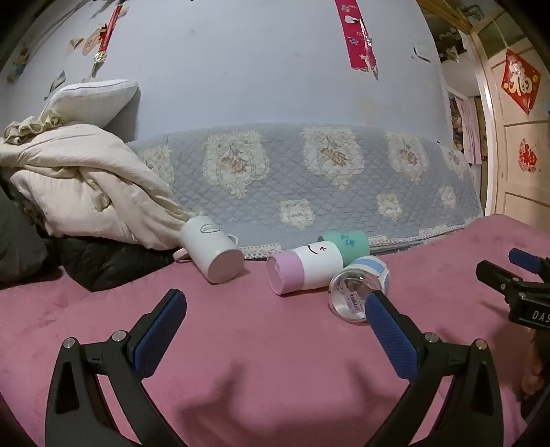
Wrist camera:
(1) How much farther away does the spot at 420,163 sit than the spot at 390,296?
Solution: Approximately 29.2 centimetres.
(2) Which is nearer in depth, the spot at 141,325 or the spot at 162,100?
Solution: The nearer one is the spot at 141,325.
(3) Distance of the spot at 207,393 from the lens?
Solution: It's roughly 13.6 centimetres from the lens.
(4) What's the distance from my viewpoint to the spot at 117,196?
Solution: The depth is 32.1 centimetres.
